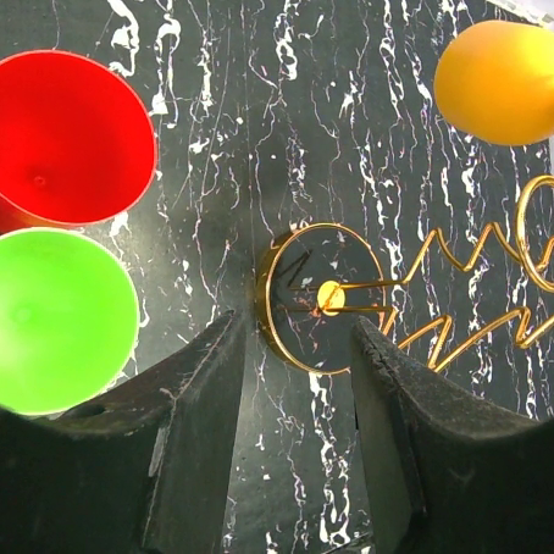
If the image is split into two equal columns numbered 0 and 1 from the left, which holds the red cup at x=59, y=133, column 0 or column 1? column 0
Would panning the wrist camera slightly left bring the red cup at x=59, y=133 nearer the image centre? yes
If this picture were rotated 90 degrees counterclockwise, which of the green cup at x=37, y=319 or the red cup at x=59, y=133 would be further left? the red cup
